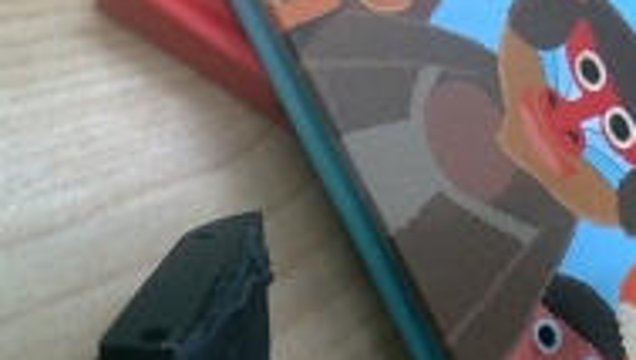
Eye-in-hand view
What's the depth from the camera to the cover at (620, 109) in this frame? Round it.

12 cm

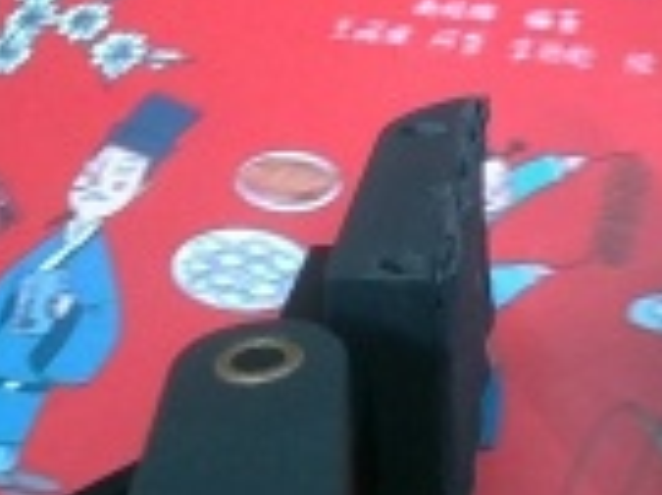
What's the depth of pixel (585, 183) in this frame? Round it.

12 cm

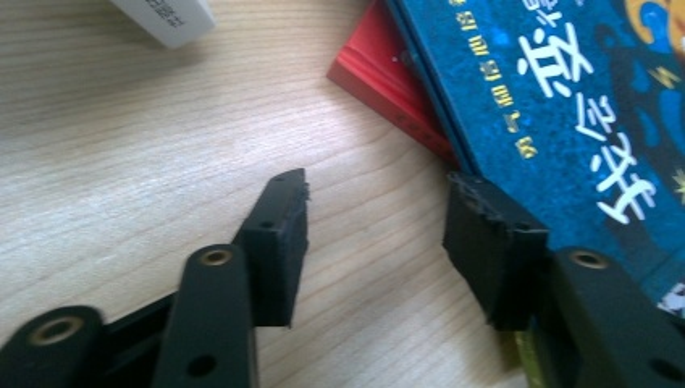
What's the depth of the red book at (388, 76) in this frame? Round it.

12 cm

